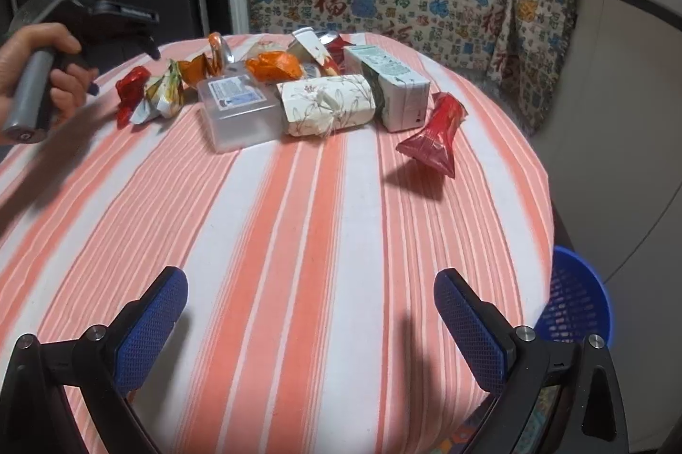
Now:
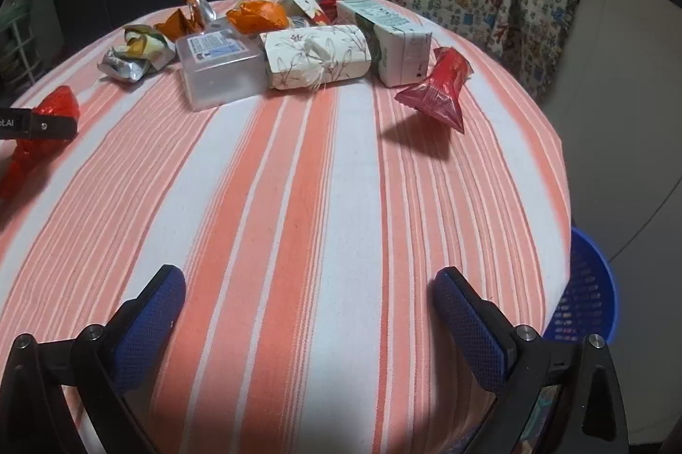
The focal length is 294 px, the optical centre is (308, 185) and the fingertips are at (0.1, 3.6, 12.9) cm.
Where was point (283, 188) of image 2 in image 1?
[300, 228]
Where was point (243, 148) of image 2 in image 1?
[264, 191]
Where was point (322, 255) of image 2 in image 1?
[334, 285]
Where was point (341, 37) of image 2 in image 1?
[349, 88]
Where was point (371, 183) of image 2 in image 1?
[375, 223]
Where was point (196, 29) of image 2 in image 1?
[216, 73]
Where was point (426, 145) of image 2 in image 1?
[423, 188]
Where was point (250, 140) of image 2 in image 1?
[270, 183]
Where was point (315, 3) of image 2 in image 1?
[324, 49]
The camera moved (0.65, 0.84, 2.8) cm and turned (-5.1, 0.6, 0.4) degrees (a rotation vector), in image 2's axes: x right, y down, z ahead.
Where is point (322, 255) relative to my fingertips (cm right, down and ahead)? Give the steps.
In image 1: (334, 285)
Lens distortion: small
With the camera's turn undone = (334, 285) rotated by (5.1, -0.6, -0.4) degrees = (331, 256)
Shift in x = 331 − 322 = 9 px, too small to triangulate
Depth by eye ≈ 11.9 cm
Right of the camera = (x − centre x) × depth / focal length = (322 − 308) × 11.9 / 294 = 0.6 cm
Down from the camera = (y − centre y) × depth / focal length = (255 − 185) × 11.9 / 294 = 2.8 cm
Offset = (right, down, depth) − fingertips = (0.6, 2.8, 11.9) − (0.1, 3.6, 12.9) = (0.5, -0.8, -1.0) cm
Between the fingers? yes
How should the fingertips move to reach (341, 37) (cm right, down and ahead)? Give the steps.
In image 1: (349, 88)
Lens distortion: too large to triangulate
Depth by eye ≈ 20.2 cm
Right of the camera ≈ 2.5 cm
Down from the camera ≈ -11.2 cm
Offset = (right, down, depth) − fingertips = (2.5, -11.2, 20.2) − (0.1, 3.6, 12.9) = (2.4, -14.8, 7.3) cm
Between the fingers? no
